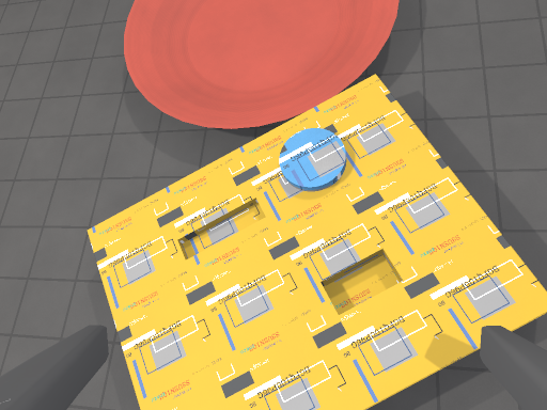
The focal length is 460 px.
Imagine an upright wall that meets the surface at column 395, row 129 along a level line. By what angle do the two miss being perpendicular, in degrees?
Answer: 0
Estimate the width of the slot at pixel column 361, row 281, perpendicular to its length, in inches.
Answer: 0.8
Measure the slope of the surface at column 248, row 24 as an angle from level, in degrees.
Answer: 0
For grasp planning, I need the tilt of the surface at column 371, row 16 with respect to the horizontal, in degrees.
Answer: 28
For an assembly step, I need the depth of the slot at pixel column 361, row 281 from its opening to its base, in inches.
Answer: 0.5
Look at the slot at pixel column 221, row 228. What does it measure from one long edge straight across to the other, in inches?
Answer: 0.6
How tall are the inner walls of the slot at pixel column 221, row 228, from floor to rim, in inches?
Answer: 0.3
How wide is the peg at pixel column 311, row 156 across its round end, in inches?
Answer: 1.6
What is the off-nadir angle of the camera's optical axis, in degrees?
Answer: 26
